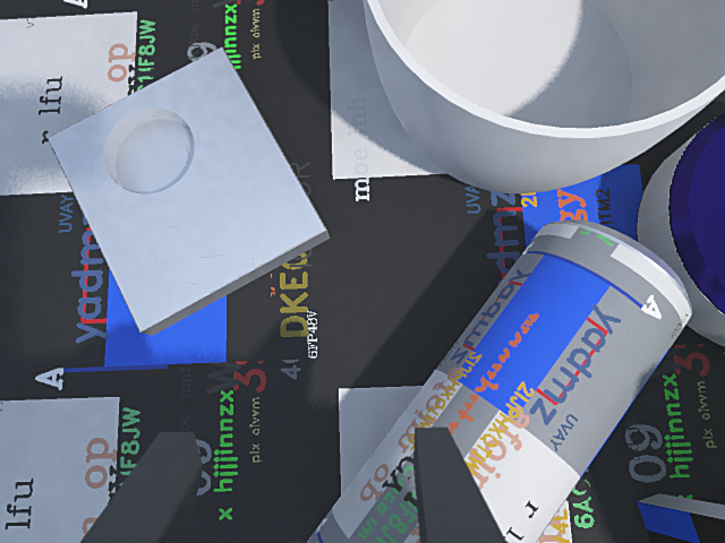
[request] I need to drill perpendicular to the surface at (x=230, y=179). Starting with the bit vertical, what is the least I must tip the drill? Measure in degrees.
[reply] 0
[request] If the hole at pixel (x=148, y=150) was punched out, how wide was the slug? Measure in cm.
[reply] 3
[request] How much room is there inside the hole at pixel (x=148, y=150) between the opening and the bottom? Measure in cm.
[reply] 1
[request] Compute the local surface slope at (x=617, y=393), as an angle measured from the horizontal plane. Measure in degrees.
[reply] 40
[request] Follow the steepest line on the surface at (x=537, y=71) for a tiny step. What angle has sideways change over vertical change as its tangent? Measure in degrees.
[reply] 90
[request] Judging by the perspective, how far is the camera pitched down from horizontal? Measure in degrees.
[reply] 78
